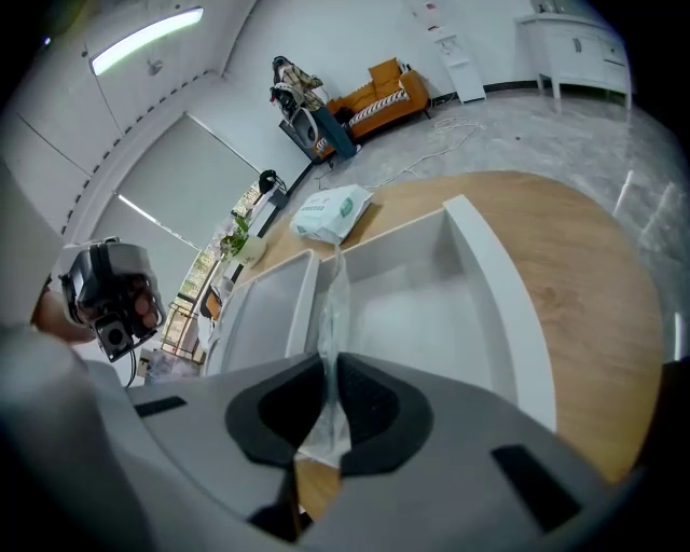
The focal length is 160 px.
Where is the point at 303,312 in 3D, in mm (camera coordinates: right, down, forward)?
(-29, 34, 145)

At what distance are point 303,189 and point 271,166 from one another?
3.017 feet

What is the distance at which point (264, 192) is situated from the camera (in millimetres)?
2814

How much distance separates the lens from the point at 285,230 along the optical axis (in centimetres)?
57.8

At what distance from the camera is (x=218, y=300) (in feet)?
5.816

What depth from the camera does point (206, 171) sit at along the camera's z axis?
6.922 ft

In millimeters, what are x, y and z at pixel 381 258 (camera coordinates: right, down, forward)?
(50, -18, 172)

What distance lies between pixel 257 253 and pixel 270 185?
2909 mm

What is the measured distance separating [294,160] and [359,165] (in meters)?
2.124

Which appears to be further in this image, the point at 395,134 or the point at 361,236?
the point at 395,134

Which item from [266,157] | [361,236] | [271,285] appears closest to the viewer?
[271,285]

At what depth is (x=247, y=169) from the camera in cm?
256.5

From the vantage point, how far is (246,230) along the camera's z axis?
55.7 cm

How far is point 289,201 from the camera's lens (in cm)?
300.4

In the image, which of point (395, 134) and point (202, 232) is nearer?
point (395, 134)

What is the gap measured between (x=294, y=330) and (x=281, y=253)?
0.394 metres

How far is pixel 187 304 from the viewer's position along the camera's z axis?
2287 millimetres

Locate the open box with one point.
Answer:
[491, 290]
